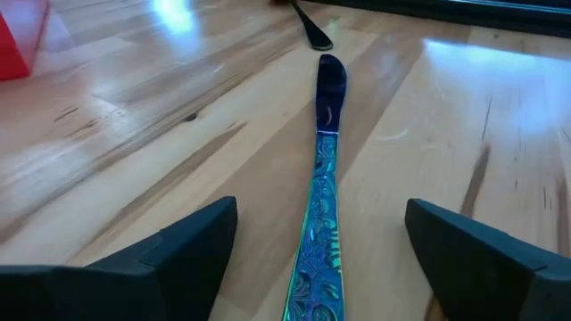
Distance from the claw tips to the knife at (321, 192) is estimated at one centimetre.
